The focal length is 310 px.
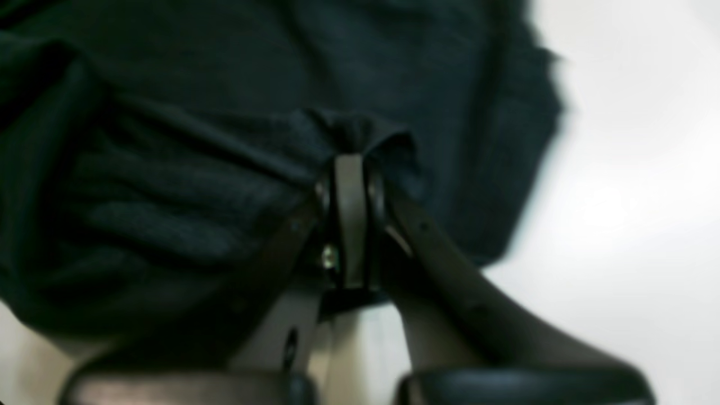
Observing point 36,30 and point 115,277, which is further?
point 36,30

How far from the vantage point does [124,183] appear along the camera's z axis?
12.6 cm

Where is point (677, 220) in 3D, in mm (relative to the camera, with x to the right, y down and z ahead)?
(119, 7, 114)

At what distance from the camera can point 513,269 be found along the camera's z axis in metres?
0.114

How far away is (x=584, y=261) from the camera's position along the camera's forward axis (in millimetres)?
115

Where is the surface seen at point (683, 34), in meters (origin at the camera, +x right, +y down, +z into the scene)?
(0.135, -0.071, 0.126)

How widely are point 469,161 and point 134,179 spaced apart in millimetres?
134

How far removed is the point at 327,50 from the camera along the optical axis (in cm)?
13.7

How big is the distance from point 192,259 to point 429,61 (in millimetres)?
123

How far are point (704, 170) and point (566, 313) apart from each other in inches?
3.07

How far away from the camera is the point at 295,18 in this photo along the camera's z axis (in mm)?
144

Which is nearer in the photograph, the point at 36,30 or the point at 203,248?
the point at 203,248

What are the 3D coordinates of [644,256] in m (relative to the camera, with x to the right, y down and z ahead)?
(0.106, 0.020, 0.113)

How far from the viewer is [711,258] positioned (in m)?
0.111

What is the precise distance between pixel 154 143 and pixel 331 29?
0.304ft

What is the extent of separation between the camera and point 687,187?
0.116 meters

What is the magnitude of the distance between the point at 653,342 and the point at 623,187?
57mm

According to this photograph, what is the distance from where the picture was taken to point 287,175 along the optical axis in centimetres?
12.0

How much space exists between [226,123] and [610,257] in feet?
0.526

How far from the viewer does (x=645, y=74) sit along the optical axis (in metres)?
0.125
